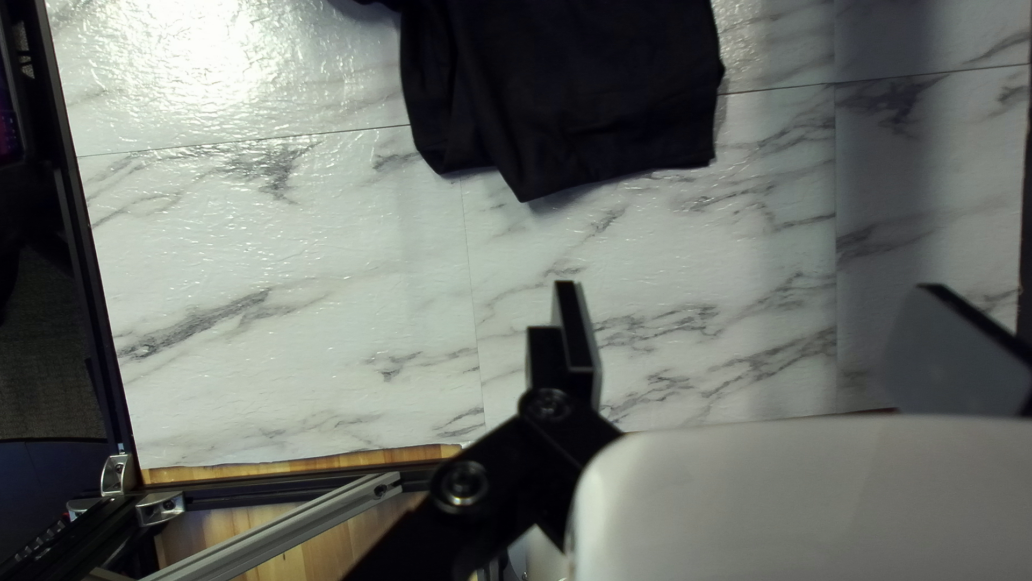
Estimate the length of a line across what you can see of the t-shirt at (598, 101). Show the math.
Actual size ≈ 24.4 cm
Edges: (405, 101), (716, 101)
Size in pixels = 716 - 405 = 311 px
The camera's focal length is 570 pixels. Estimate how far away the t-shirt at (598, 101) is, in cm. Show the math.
Depth = focal length · actual size / size in pixels = 570 · 24.4 / 311 = 44.7 cm
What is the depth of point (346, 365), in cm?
48.5
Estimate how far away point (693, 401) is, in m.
0.49
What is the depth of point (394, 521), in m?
0.52
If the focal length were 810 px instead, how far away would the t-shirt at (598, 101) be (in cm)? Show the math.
Depth = focal length · actual size / size in pixels = 810 · 24.4 / 311 = 63.5 cm
